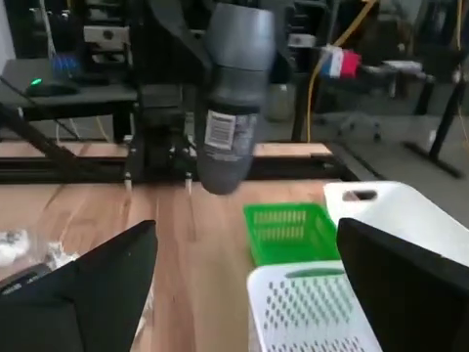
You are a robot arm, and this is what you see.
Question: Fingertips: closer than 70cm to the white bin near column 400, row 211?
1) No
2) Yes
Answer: 2

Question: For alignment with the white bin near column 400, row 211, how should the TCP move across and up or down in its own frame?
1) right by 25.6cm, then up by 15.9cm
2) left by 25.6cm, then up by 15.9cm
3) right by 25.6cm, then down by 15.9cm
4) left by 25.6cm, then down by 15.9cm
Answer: 3

